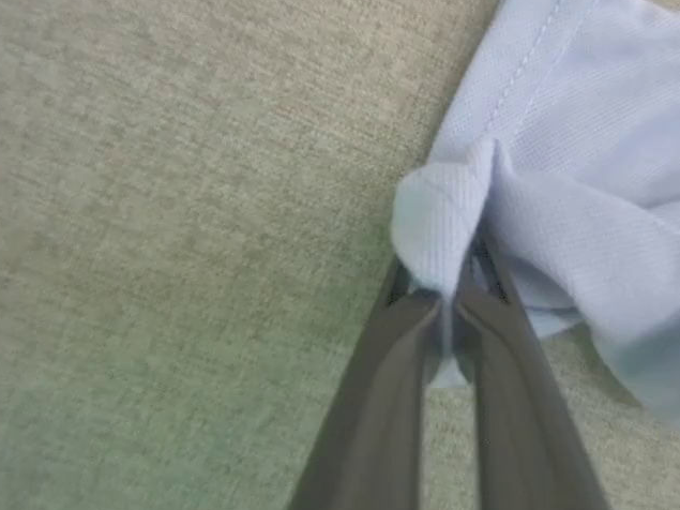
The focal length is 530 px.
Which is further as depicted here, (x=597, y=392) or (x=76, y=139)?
(x=597, y=392)

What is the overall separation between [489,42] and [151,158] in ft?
0.252

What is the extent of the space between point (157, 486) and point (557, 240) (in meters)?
0.093

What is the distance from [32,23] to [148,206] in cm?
4.1

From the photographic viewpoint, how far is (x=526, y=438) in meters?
0.063

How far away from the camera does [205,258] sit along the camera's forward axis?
11.1 centimetres

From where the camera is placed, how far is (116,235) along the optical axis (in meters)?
0.109

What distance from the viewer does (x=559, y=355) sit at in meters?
0.125

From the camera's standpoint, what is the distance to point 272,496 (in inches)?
4.59

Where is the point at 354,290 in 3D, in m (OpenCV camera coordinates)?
(0.004, 0.008, 0.116)

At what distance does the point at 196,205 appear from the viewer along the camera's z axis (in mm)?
111

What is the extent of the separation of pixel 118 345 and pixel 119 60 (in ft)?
0.182

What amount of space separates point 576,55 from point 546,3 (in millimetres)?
14

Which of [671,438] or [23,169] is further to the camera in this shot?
[671,438]

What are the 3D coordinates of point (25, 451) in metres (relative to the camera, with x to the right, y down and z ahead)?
(-0.057, 0.035, 0.109)

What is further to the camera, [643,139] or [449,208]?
[643,139]

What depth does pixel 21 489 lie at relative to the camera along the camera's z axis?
0.110 metres

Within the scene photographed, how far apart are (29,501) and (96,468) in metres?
0.013

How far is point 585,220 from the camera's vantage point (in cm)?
10.3

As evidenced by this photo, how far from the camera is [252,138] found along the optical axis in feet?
0.367

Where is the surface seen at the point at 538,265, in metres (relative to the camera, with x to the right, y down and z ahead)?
(0.041, 0.002, 0.105)
